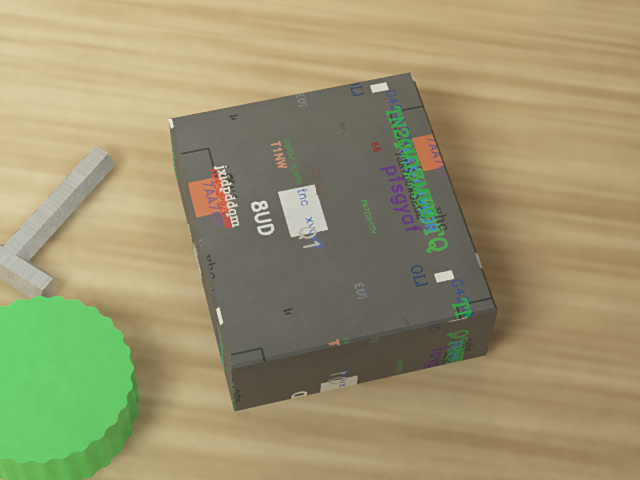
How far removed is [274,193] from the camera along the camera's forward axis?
1.399ft

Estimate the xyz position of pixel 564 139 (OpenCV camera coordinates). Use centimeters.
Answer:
(7.8, -3.2, 47.3)

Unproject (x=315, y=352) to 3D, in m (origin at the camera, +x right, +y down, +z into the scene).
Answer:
(-0.001, 0.030, 0.402)

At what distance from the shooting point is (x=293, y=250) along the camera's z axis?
0.417 metres

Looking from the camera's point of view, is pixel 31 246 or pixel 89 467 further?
pixel 31 246

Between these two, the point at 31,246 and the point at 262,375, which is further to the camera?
the point at 31,246

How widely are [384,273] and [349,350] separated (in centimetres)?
2.4

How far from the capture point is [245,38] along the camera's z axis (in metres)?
0.492

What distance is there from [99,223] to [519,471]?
0.146 meters

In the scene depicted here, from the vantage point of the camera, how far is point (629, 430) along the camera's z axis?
0.422 meters

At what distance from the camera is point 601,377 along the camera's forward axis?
0.430m

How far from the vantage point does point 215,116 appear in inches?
17.32

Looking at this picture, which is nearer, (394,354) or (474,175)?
(394,354)

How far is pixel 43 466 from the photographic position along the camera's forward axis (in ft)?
1.294

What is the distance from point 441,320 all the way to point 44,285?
116 mm

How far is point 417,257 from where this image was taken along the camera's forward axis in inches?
16.39
